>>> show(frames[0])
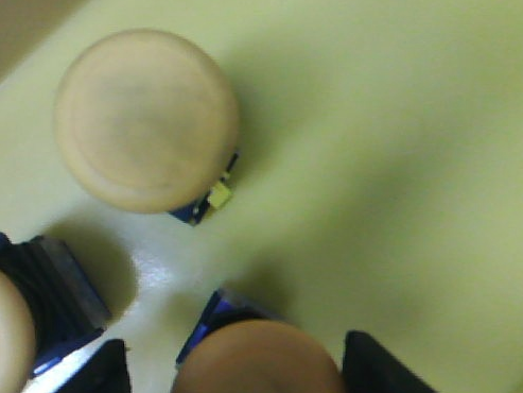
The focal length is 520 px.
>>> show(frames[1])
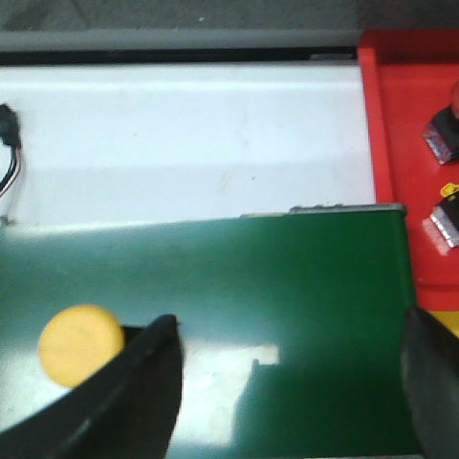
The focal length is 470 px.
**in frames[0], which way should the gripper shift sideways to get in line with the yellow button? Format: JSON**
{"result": "left"}

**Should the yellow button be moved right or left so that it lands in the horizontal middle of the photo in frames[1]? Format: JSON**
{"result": "right"}

